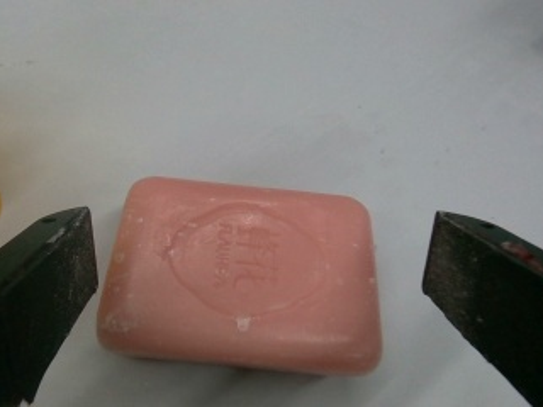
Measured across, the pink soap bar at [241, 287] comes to 2.0 inches.
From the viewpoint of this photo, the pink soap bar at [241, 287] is 3.9 inches away.
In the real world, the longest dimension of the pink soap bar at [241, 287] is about 2.8 inches.
